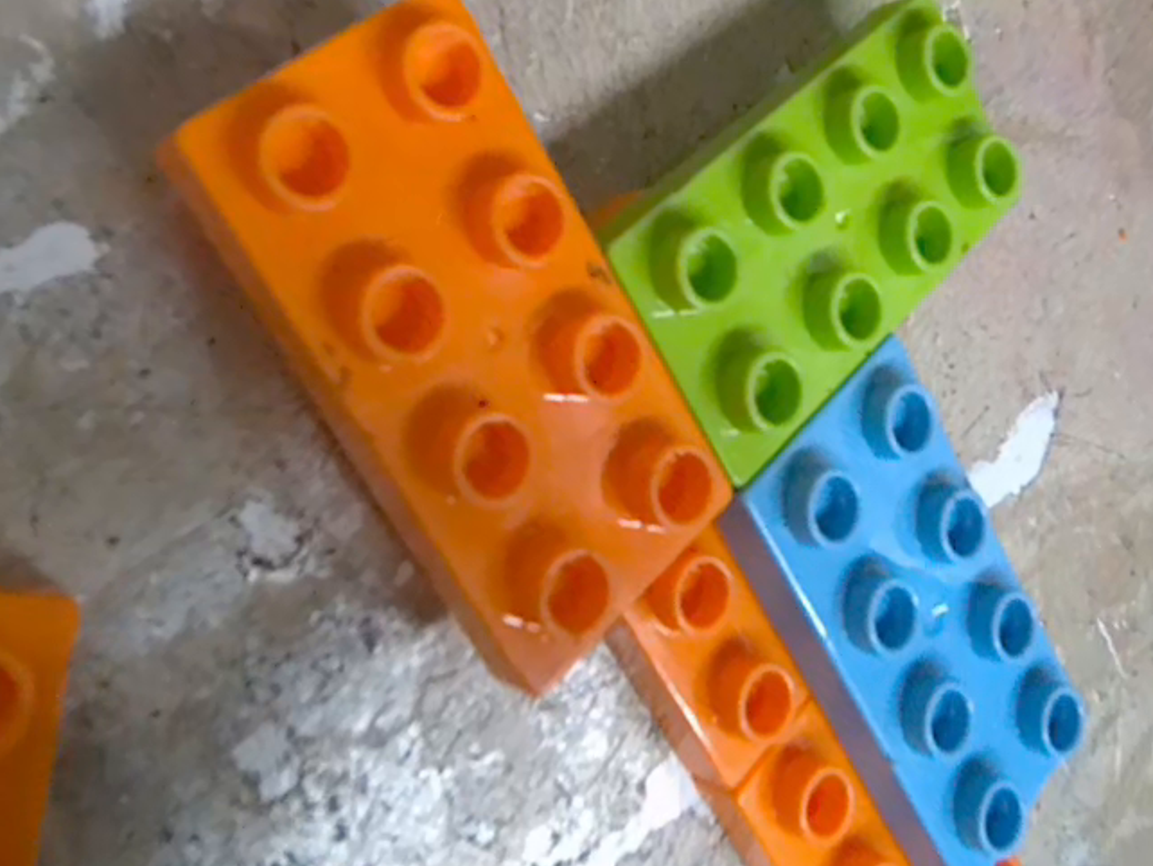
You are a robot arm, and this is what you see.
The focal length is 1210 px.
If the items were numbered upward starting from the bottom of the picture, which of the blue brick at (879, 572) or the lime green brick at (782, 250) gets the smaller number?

the blue brick

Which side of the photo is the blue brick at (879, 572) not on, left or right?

left

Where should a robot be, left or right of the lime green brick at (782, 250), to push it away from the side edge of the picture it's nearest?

right

